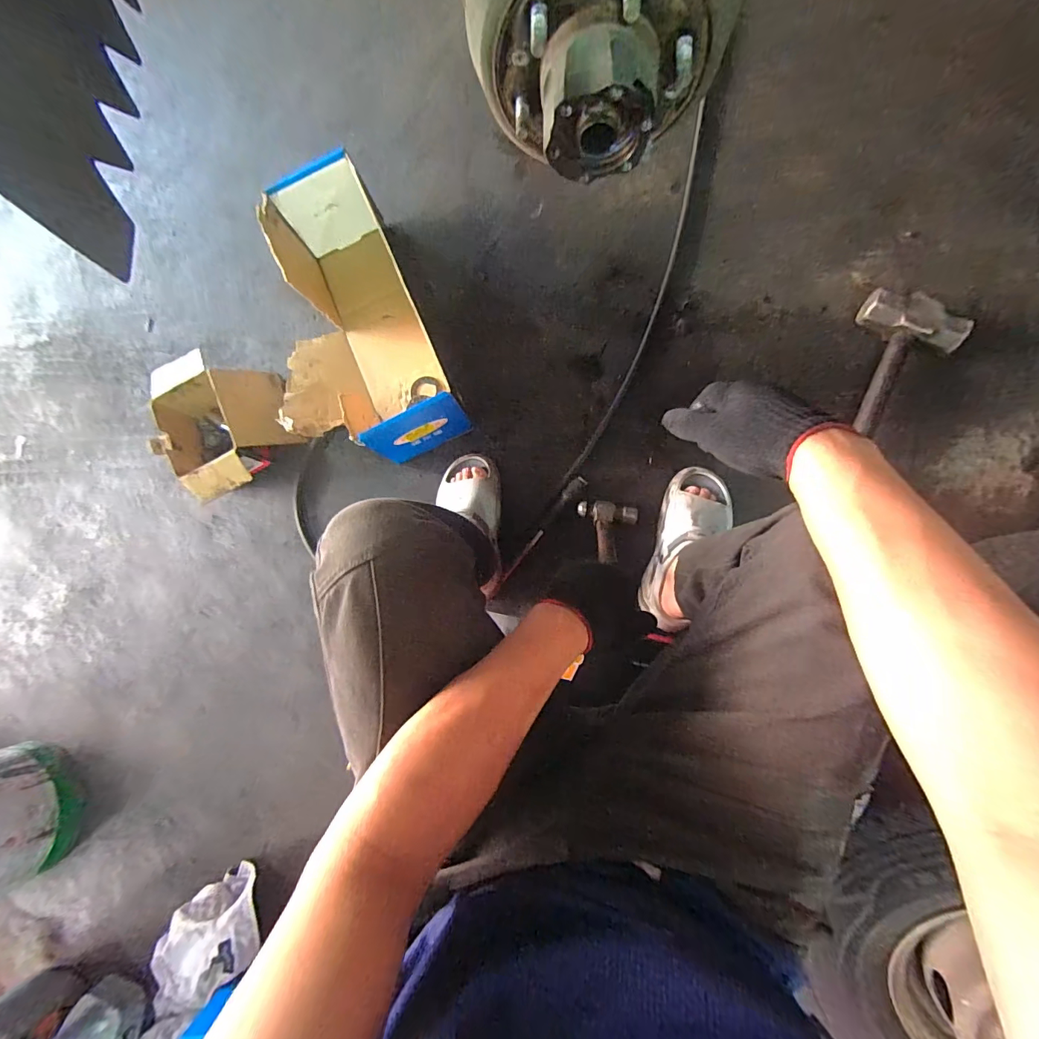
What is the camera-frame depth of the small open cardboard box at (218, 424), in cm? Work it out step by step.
Opposite edges: (153, 450), (284, 382)
True size parallel to the image plane ≈ 30.7 cm
Apparent size = sqrt((284 - 153)^2 + (450 - 382)^2) = 148 px
Focal length ≈ 460 px
Distance from the camera = focal length * true size / apparent size = 460 * 30.7 / 148 = 95.4 cm
